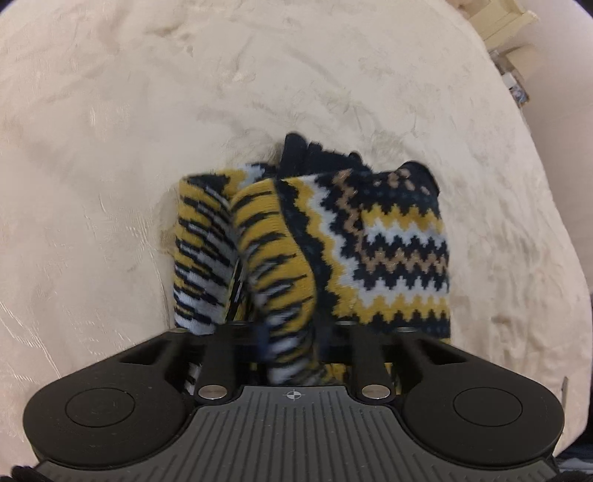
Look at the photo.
what depth is the cream bedspread at pixel column 148, row 129 at
Give it in metres.

Around 0.164 metres.

At which pixel can you see the small patterned garment, and how far away, in metres?

column 334, row 241, 0.170 metres

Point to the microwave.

I can't find the microwave in this picture.

